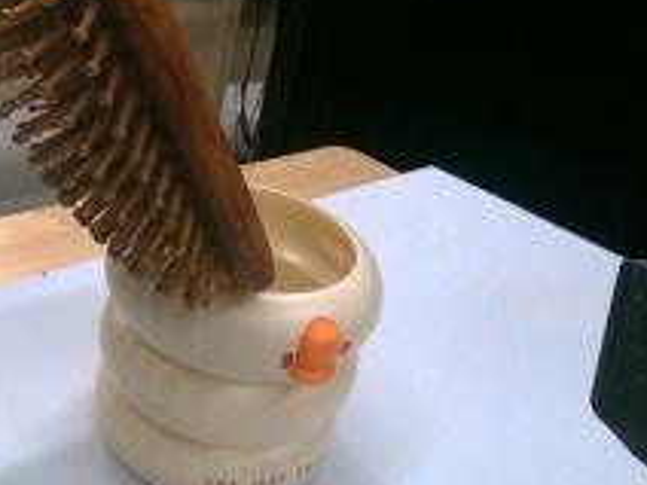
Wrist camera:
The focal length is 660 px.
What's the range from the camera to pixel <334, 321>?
21.9 cm
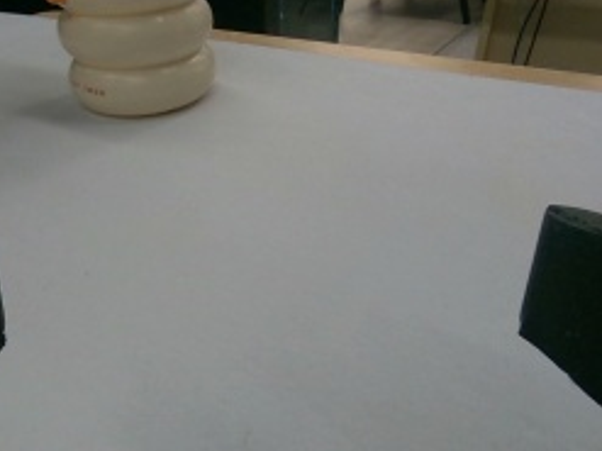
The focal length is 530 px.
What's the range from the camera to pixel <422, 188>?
27.1 cm
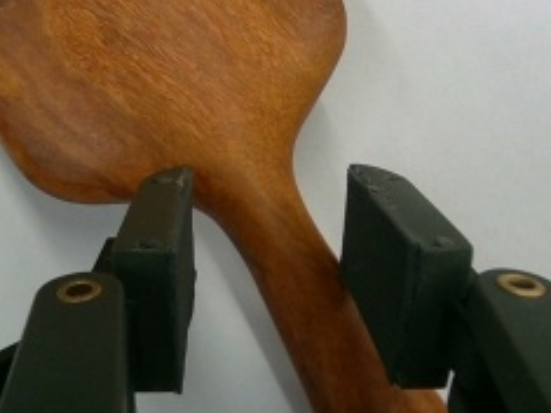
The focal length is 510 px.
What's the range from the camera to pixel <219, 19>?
10.1 cm
